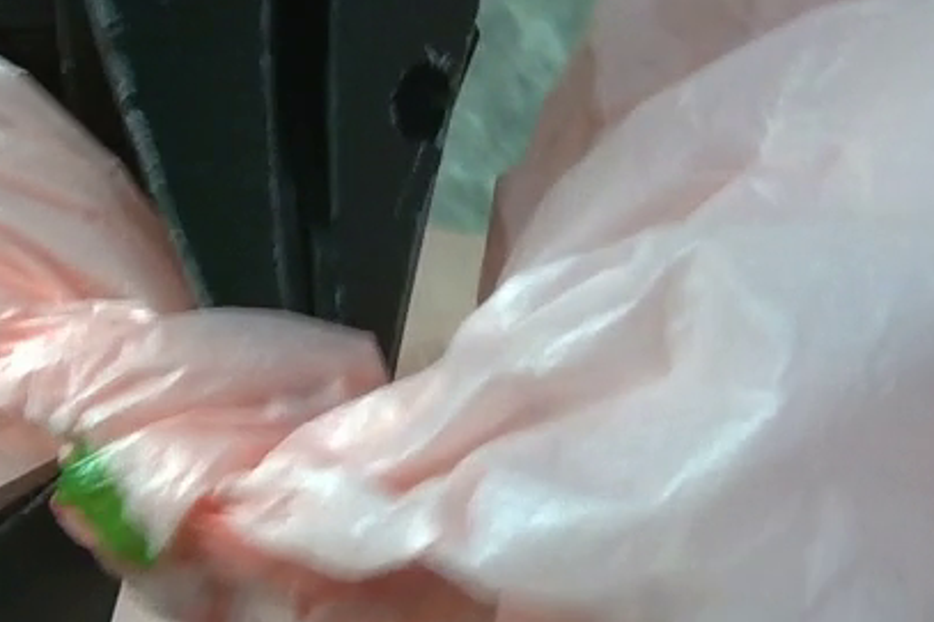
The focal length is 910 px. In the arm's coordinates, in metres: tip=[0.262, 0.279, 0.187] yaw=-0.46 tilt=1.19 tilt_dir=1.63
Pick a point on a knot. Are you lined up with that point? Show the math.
Knot: at (239, 464)
Spot straight below the gripper: (382, 456)
Error right in the image ≈ 0.028 m (measured parallel to the ground, though from here the point appears left of the landing spot)
Error up in the image ≈ 0.002 m
Image right, in the arm's axes = (cos(yaw), sin(yaw)) = (cos(-0.46), sin(-0.46)) = (0.896, -0.444)
Image up, in the arm's axes = (-sin(yaw), cos(yaw)) = (0.444, 0.896)
Move = error right × image right + error up × image up = 0.028 × (0.896, -0.444) + 0.002 × (0.444, 0.896) = (0.026, -0.011) m
Target = tip + move = (0.262, 0.279) + (0.026, -0.011) = (0.288, 0.268) m
Distance to move = √(0.026² + (-0.011)²) = 0.028 m
Lined up (within 0.02 m)? 0.028 ≥ 0.02, so no
